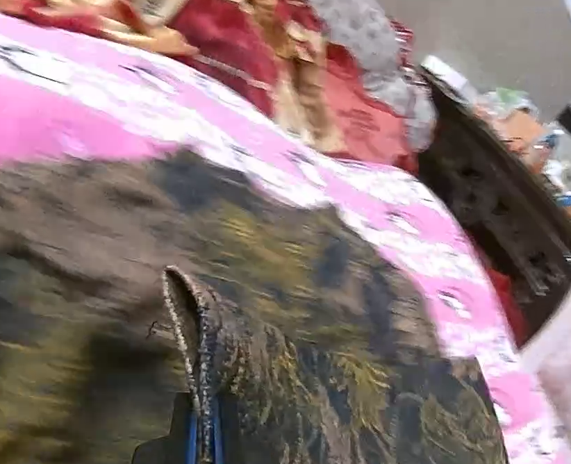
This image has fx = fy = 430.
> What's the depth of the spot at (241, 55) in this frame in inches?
27.5
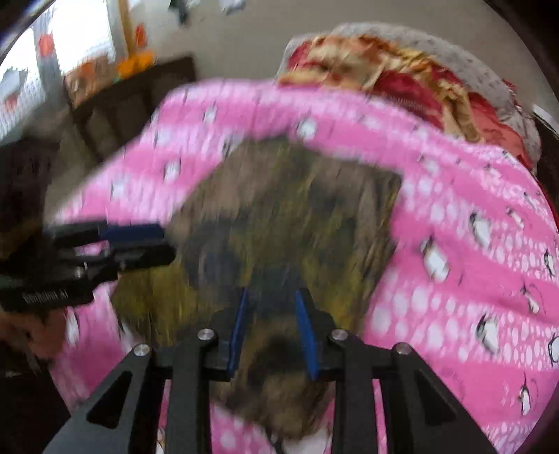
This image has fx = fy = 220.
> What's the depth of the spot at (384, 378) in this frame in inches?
2.4
